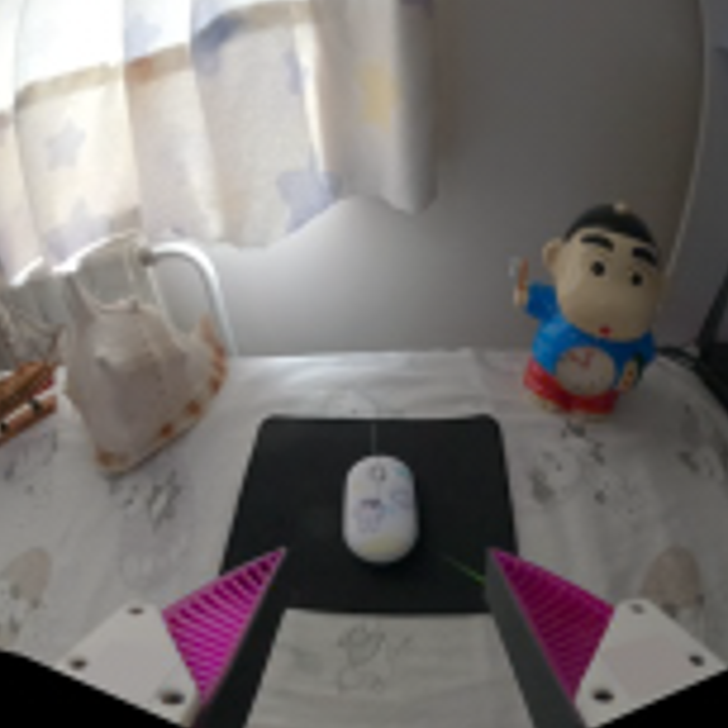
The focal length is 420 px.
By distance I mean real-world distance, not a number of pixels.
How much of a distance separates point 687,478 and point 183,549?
1.704 ft

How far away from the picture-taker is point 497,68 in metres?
0.467

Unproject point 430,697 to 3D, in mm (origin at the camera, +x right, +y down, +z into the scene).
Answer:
(44, 237, 224)

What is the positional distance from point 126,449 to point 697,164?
0.924 meters

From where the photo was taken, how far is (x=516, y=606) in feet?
0.327

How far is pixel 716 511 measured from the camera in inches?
11.83

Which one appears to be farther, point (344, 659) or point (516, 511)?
point (516, 511)

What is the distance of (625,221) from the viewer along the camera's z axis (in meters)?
0.303

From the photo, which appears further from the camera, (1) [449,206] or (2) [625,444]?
(1) [449,206]

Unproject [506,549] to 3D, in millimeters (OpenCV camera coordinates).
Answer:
(119, 155, 311)

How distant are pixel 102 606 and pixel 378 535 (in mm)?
267

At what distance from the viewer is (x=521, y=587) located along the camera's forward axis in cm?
11.3

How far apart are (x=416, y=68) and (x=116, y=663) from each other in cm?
55.8

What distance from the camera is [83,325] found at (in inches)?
13.83

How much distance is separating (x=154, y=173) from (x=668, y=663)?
669 mm

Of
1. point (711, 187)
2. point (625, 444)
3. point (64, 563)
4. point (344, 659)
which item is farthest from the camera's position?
point (711, 187)

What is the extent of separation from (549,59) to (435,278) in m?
0.434

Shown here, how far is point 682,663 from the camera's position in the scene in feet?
0.169

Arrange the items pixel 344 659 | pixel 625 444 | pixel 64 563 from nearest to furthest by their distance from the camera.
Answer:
pixel 344 659
pixel 64 563
pixel 625 444

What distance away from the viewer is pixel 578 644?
76mm

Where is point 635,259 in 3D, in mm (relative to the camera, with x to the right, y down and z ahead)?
(227, -95, 291)

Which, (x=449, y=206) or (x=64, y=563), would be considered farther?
(x=449, y=206)

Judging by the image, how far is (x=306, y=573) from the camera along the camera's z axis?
0.307 metres
